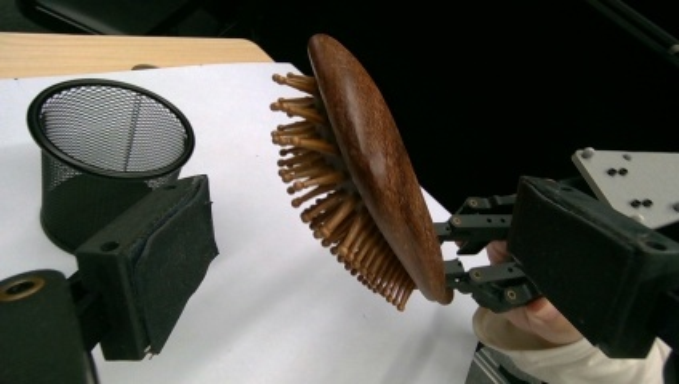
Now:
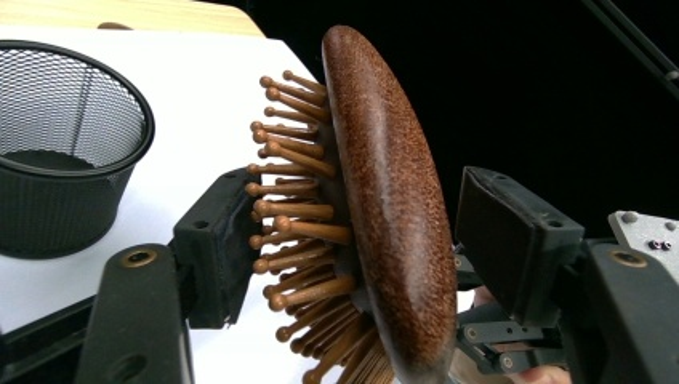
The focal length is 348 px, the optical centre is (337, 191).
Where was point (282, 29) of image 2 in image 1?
[289, 53]
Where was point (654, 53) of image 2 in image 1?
[652, 30]
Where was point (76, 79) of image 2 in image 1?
[128, 106]
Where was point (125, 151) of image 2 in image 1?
[171, 159]
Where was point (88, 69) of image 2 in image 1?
[138, 96]
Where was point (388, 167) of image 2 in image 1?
moved
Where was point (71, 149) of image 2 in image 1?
[123, 169]
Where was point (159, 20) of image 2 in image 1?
[181, 57]
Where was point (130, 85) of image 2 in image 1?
[171, 106]
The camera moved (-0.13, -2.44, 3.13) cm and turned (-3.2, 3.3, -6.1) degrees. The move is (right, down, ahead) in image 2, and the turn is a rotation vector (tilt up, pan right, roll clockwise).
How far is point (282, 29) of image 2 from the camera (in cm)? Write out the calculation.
Same point in image 1: (289, 53)
Lens distortion: small
Without the rotation = (289, 53) rotated by (3.2, -3.3, 6.1) degrees = (284, 23)
Disparity in y = 23 - 29 = -6 px, too small to triangulate
Depth by eye ~ 135.4 cm
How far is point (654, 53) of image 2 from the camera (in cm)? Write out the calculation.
Same point in image 1: (652, 30)
Lens distortion: small
Without the rotation = (652, 30) rotated by (3.2, -3.3, 6.1) degrees = (640, 48)
Disparity in x = 640 - 654 = -14 px
Pixels from centre = 640 - 337 = 303 px
Depth = (focal length * move right - pixels from centre * move ahead) / disparity = (348 * (-0.13) - 303 * 3.13) / (-14) = (-45.24 - 948.39) / (-14) = -993.63 / (-14) = 71.0 cm
